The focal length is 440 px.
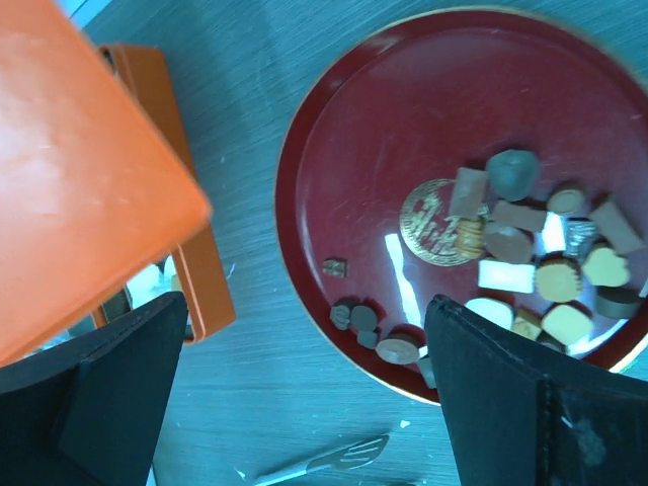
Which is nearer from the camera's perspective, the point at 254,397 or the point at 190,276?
the point at 190,276

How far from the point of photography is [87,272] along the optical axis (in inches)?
10.83

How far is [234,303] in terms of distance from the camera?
502 mm

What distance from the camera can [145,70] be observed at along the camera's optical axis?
17.34 inches

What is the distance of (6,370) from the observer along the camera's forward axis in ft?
0.249

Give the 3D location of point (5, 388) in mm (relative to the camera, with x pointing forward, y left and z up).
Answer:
(65, 49, -23)

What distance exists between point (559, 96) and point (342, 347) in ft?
0.860

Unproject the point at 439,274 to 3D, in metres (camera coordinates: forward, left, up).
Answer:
(0.362, -0.095, -0.026)

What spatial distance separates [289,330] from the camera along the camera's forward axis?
469 mm

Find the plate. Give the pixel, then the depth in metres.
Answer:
[394,132], 0.353 metres

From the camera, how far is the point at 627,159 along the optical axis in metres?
0.279

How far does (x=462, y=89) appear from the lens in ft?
1.048

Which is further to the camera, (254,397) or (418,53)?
(254,397)

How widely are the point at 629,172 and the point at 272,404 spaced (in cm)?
41.7

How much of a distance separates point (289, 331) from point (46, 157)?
0.290 metres

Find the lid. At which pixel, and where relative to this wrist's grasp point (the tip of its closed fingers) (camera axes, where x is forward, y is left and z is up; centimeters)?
(8, 182), offset (10.4, 18.0, 5.6)

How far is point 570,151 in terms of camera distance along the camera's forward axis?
293mm

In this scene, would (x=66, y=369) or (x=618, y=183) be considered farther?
(x=618, y=183)

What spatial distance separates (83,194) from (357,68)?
8.79 inches
